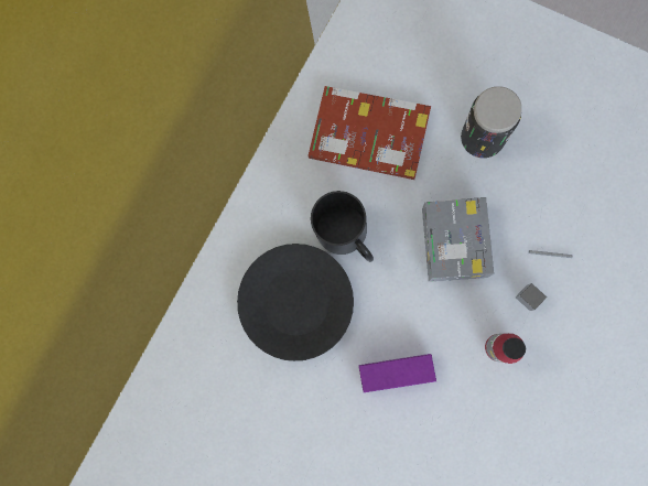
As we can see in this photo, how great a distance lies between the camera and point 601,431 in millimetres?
1115

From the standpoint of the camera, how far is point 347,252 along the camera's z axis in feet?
3.83

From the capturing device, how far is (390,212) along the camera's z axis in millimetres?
1185

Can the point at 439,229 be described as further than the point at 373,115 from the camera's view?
No

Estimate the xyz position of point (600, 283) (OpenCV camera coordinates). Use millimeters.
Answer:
(437, 65, 1146)

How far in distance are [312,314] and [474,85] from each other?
1.545 ft

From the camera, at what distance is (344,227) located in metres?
1.18

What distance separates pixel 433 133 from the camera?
1.20 metres

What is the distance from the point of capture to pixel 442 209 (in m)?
1.11

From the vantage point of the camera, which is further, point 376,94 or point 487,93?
point 376,94

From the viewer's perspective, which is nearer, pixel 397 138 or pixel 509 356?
pixel 509 356

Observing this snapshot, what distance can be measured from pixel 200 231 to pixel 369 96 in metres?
0.78

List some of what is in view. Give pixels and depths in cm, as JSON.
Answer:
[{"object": "plate", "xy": [295, 302], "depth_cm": 117.1}, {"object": "block", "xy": [397, 373], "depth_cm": 110.8}, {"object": "box", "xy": [457, 239], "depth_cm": 110.7}, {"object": "mug", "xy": [341, 224], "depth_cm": 118.4}]

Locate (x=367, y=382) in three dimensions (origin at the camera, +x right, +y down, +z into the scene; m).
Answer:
(0.068, 0.218, 1.109)

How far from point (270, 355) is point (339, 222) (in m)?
0.25

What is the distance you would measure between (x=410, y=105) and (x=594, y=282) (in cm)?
41.1

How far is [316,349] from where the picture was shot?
114.3 centimetres

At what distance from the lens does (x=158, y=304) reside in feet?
5.93
